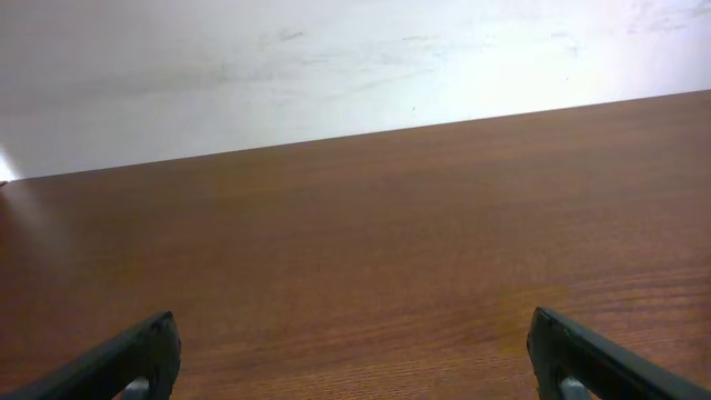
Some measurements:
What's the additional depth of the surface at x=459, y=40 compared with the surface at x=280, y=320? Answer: 25 centimetres
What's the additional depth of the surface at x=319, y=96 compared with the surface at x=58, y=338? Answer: 27 centimetres
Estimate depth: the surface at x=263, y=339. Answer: 30 centimetres
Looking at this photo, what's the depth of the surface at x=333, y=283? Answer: 34 centimetres
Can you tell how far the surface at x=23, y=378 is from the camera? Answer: 29 centimetres
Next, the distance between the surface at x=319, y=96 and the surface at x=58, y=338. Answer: 45 centimetres
